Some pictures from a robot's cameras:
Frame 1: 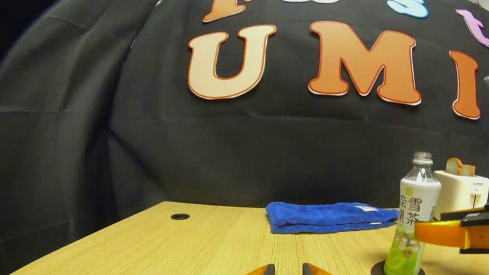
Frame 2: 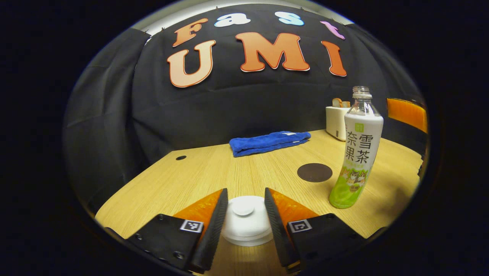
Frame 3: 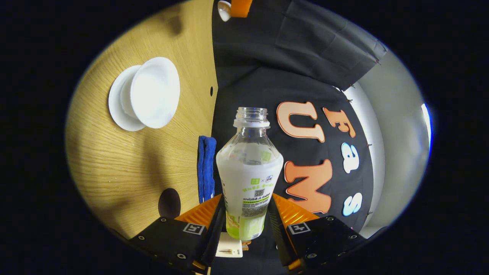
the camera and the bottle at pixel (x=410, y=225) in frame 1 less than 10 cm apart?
No
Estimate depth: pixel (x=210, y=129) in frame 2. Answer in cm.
65.8
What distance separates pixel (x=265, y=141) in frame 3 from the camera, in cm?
9.5
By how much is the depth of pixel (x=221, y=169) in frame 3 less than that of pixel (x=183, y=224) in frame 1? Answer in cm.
43.7
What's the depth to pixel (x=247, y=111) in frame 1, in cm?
69.0
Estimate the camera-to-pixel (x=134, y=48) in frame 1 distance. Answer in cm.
82.7
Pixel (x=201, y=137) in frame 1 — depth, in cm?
73.0
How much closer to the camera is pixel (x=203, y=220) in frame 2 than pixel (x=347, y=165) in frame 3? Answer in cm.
58.2
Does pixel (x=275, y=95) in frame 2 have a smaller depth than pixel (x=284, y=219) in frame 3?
No
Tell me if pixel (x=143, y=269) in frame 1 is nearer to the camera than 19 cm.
No
